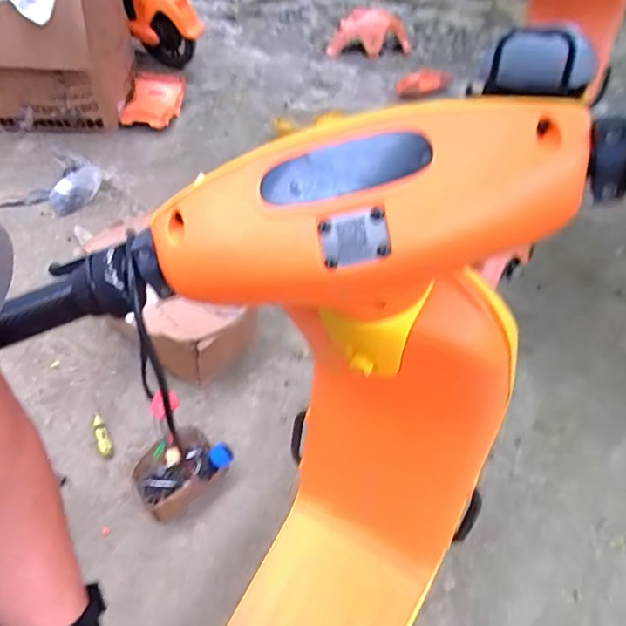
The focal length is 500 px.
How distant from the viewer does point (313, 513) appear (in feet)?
3.121

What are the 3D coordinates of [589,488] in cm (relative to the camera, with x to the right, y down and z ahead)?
(71.6, 45.7, 129.5)

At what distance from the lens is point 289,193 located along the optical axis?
35.3cm

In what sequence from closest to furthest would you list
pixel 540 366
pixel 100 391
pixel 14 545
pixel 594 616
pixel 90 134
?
pixel 14 545 < pixel 594 616 < pixel 100 391 < pixel 540 366 < pixel 90 134

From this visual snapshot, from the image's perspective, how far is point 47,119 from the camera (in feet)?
6.770

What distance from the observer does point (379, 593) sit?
0.851 metres

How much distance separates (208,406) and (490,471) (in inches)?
30.54

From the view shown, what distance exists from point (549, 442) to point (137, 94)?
218.3cm

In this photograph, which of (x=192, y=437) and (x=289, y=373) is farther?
(x=289, y=373)

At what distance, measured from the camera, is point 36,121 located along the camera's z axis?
6.818ft

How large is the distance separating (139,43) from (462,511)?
2645 millimetres

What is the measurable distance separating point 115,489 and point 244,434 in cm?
34.4

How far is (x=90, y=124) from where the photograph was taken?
2.093 m

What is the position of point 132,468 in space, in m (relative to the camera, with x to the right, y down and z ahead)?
(-0.458, 0.396, 1.227)

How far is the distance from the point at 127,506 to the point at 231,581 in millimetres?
307

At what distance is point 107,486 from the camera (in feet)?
3.888

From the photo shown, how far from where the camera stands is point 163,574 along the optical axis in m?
1.058

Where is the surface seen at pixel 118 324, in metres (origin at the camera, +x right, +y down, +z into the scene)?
(-0.576, 0.036, 1.442)

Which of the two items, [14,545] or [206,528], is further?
[206,528]

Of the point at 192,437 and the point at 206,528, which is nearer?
the point at 206,528

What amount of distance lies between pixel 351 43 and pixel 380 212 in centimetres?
264.6

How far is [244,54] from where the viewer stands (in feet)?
8.471

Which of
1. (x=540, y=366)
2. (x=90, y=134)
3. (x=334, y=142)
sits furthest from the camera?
(x=90, y=134)
